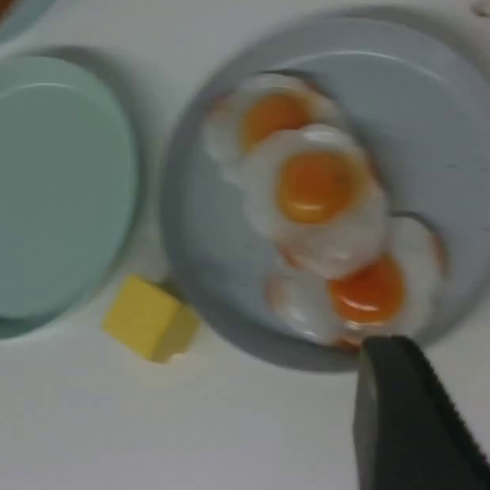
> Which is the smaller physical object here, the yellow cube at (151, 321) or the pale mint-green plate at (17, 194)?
yellow cube
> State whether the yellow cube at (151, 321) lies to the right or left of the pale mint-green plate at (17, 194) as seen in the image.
right
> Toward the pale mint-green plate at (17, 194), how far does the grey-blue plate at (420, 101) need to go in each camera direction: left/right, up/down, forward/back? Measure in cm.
left by 22.9 / down by 4.5 / forward by 9.9
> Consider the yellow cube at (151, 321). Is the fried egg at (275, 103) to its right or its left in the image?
right
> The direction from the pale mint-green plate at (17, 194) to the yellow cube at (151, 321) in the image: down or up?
down
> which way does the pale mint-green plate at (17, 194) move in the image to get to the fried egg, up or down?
up
